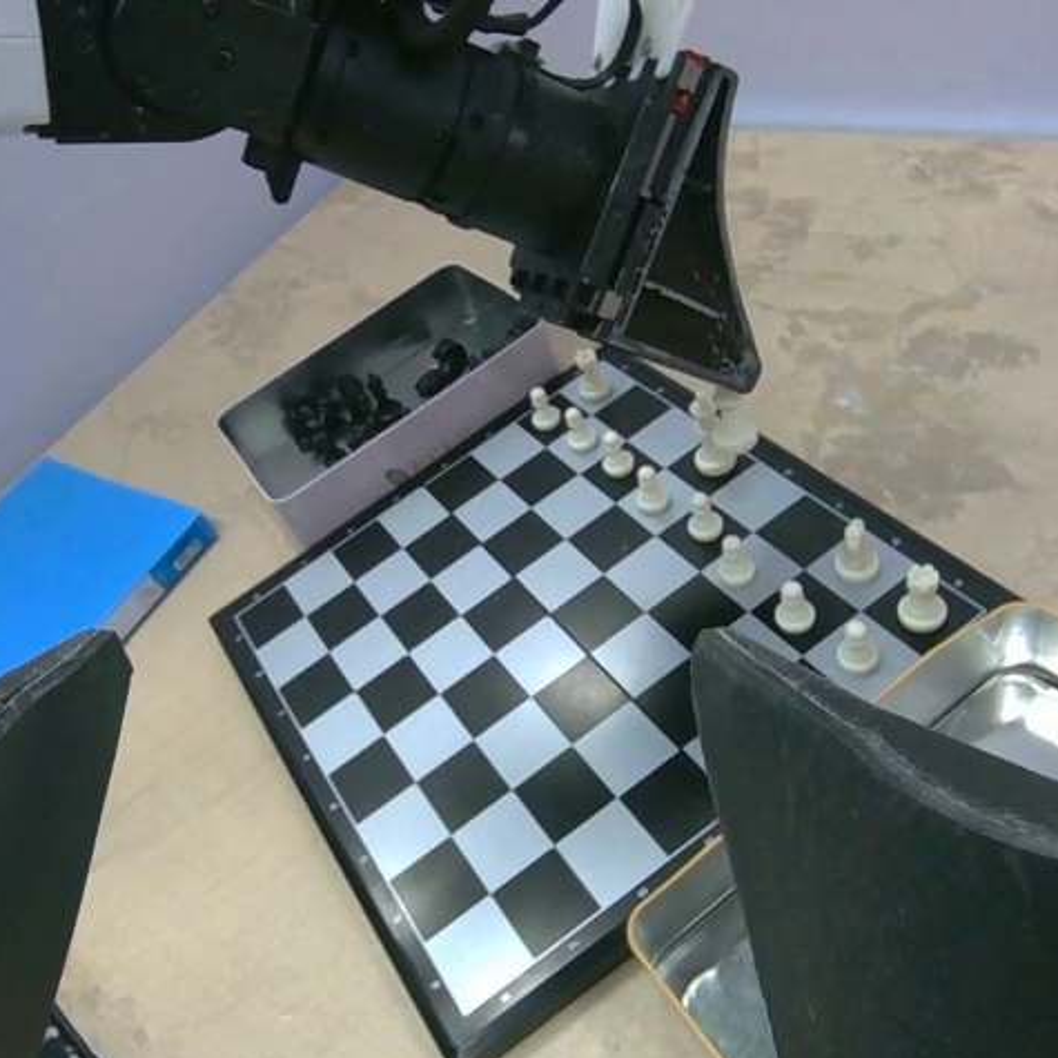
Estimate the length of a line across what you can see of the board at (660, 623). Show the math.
Real size ≈ 28.0 cm
Edges: (332, 851), (848, 493)
Size in pixels = √((848 − 332)² + (851 − 493)²) = 628 px
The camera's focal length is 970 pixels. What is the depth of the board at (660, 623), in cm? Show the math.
Distance from the camera = focal length × real size / size in pixels = 970 × 28.0 / 628 = 43.2 cm
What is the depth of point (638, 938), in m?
0.321
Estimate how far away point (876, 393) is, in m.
0.492
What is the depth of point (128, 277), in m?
0.783
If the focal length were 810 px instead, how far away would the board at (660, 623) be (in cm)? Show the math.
Distance from the camera = focal length × real size / size in pixels = 810 × 28.0 / 628 = 36.1 cm
